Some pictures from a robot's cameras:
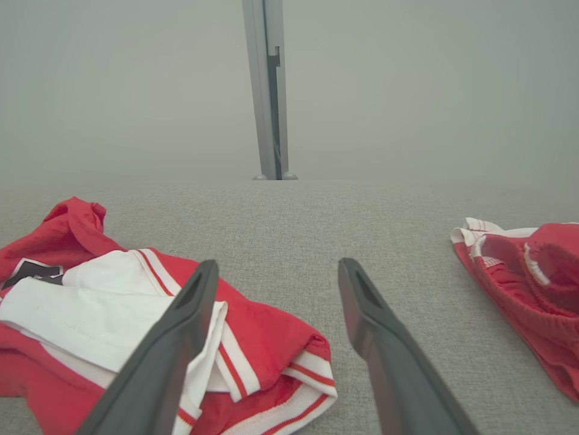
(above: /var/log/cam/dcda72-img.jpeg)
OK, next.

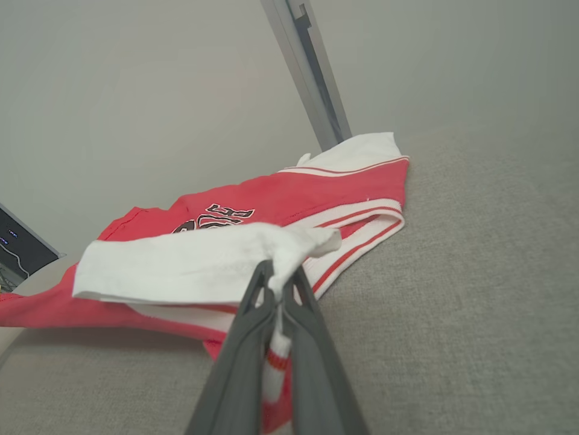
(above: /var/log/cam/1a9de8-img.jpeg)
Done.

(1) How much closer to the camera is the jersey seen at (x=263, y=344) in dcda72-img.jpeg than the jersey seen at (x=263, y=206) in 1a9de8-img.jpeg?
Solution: 10.8 cm
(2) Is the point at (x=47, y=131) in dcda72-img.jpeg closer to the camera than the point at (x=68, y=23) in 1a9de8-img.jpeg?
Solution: no
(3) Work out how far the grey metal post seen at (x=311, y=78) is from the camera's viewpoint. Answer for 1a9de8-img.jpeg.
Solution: 56.1 cm
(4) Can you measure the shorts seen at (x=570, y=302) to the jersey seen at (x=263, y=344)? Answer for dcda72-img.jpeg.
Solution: 20.4 cm
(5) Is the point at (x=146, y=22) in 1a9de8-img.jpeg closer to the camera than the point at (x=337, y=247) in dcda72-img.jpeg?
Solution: no
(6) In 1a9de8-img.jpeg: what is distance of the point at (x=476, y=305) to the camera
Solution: 14.0 cm
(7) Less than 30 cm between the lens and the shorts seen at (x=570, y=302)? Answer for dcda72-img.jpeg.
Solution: yes
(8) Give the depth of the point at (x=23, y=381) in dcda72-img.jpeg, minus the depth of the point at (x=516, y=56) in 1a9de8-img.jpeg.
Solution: -34.3 cm
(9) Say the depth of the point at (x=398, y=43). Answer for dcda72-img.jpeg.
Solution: 57.7 cm
